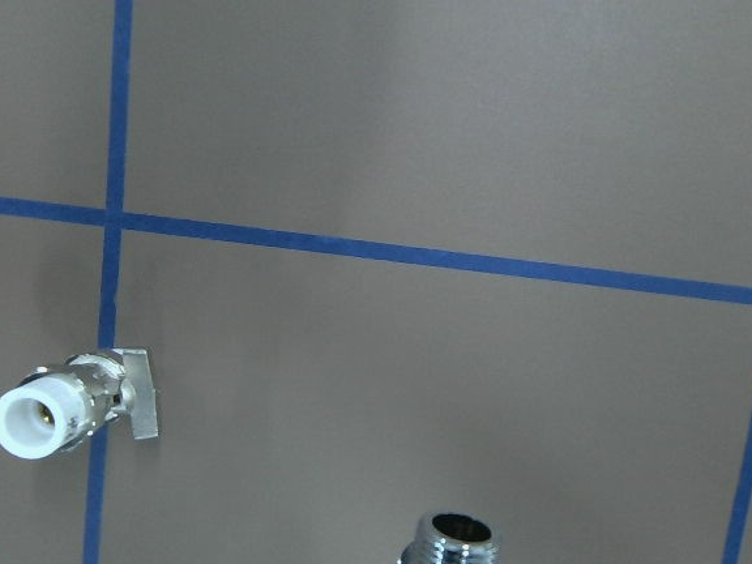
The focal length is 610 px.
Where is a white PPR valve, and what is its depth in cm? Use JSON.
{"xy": [62, 404], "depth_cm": 27.7}
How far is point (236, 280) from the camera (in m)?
0.36
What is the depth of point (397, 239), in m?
0.36
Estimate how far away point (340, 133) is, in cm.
35.1
